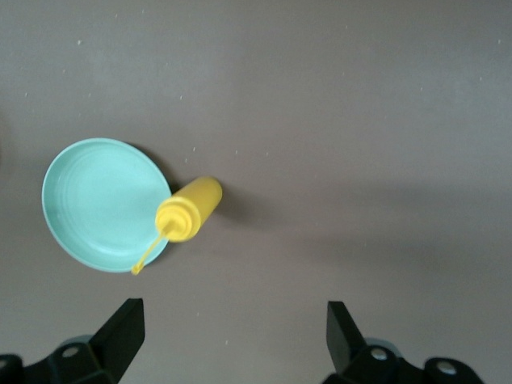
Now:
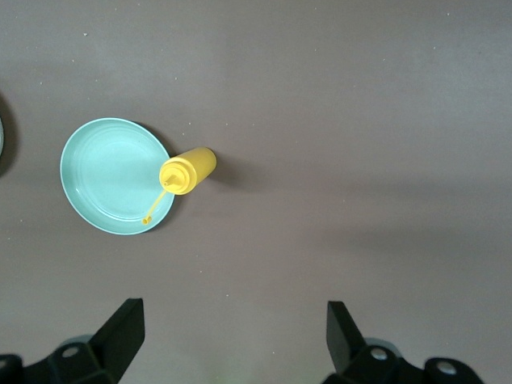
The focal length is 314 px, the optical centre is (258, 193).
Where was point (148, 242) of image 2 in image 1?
[140, 278]
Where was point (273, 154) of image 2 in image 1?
[288, 188]
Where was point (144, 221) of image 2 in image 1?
[136, 257]
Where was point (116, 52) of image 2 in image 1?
[114, 64]
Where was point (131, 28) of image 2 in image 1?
[132, 38]
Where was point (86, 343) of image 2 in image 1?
on the gripper
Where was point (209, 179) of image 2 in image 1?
[213, 214]
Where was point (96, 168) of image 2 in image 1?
[84, 193]
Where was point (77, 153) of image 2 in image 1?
[62, 175]
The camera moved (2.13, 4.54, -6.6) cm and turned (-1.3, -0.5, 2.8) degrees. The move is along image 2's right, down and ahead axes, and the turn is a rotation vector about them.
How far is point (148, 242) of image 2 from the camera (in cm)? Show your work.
Same point in image 1: (140, 278)
Lens distortion: small
Without the rotation = (140, 278) rotated by (1.3, 0.5, -2.8) degrees = (148, 276)
Disparity in y = 276 − 242 = 34 px
Pixels from centre = 276 − 193 = 83 px
Depth = (focal length × move down − pixels from centre × move ahead) / disparity = (314 × 4.54 − 83 × (-6.6)) / 34 = (1425.56 − (-547.8)) / 34 = 1973.36 / 34 = 58.0 cm
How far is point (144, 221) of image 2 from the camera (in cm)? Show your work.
Same point in image 1: (136, 257)
Lens distortion: small
Without the rotation = (136, 257) rotated by (1.3, 0.5, -2.8) degrees = (143, 255)
Disparity in y = 255 − 221 = 34 px
Pixels from centre = 255 − 193 = 62 px
Depth = (focal length × move down − pixels from centre × move ahead) / disparity = (314 × 4.54 − 62 × (-6.6)) / 34 = (1425.56 − (-409.2)) / 34 = 1834.76 / 34 = 54.0 cm
